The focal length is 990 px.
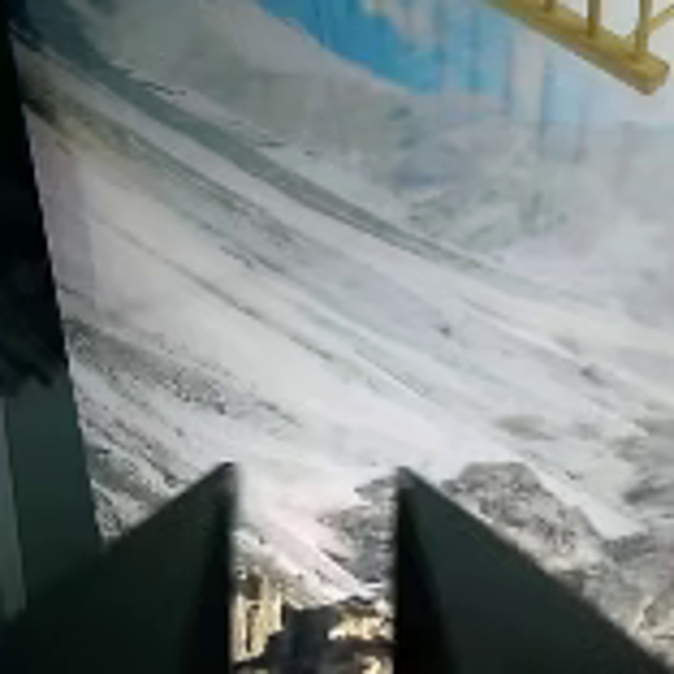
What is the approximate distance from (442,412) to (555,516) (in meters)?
0.09

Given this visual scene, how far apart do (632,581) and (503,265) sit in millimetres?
213

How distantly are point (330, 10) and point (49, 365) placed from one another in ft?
1.25

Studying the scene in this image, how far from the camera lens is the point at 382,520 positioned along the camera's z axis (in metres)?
0.51

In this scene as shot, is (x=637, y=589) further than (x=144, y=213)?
No

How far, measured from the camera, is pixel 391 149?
2.281 ft

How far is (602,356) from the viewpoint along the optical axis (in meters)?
0.56

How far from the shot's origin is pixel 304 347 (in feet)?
1.95

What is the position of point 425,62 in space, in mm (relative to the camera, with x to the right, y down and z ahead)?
(66, -204, 749)

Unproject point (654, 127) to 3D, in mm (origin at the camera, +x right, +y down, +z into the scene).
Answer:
(212, -140, 676)

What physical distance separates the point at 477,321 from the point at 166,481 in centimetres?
20.4

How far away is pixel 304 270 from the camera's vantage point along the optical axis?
63.5 cm

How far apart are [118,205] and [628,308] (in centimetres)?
35.5

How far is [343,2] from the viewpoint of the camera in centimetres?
81.2

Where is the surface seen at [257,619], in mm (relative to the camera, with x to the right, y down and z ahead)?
(-40, 141, 486)

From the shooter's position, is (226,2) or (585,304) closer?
(585,304)

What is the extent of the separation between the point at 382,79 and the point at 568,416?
0.32 meters

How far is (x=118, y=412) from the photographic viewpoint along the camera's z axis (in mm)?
584

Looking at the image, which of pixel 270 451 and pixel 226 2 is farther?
pixel 226 2

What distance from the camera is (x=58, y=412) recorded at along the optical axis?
1.933 ft

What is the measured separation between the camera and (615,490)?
511 millimetres
